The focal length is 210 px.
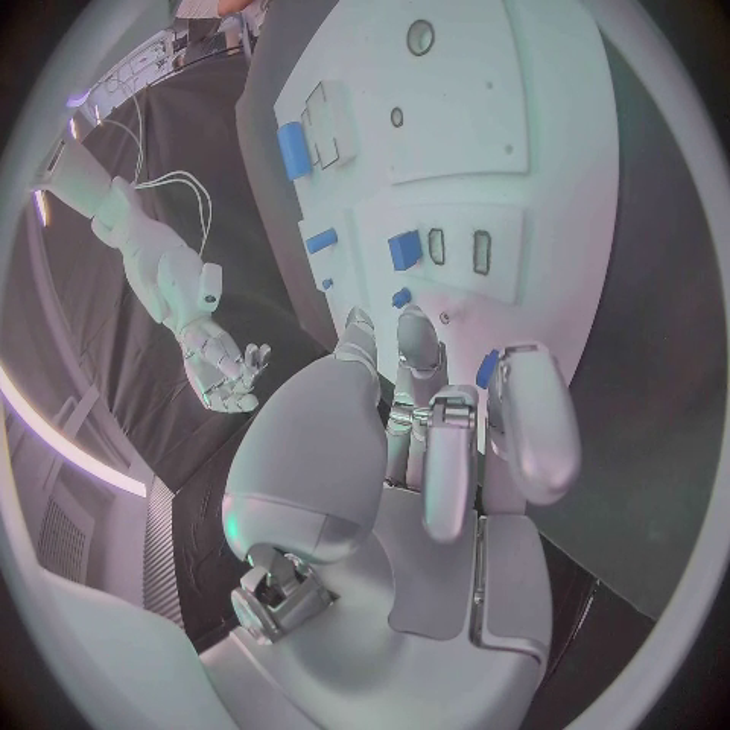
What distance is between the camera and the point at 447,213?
121 millimetres

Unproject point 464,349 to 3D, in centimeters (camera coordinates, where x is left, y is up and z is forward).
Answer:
(-8.7, 1.3, 17.5)

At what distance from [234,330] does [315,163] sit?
1014 mm

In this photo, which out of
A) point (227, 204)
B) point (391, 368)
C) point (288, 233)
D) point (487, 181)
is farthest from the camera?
point (227, 204)

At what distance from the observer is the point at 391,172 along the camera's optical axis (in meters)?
0.137

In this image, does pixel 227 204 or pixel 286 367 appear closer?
pixel 227 204

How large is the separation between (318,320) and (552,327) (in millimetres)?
498

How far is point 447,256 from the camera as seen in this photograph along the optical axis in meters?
0.139

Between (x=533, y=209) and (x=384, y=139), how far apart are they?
0.118 metres

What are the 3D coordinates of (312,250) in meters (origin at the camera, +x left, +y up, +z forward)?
(0.067, 0.112, 0.225)

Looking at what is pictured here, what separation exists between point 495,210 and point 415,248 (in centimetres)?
6.7

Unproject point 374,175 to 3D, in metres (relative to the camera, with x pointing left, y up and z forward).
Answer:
(-0.006, 0.141, 0.158)

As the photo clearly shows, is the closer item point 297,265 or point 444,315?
point 444,315

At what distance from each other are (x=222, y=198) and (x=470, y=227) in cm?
110.6

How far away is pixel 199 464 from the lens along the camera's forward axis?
3.348 ft

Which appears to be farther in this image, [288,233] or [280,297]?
[280,297]

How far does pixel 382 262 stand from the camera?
21.1cm

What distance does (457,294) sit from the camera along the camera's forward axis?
15.5 centimetres

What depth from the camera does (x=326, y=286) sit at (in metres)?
0.311

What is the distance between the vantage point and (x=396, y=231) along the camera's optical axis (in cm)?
17.2

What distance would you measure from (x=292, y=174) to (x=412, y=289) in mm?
199

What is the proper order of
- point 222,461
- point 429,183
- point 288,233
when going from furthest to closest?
point 222,461 → point 288,233 → point 429,183

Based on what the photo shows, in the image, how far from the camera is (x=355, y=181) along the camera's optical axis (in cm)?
18.0
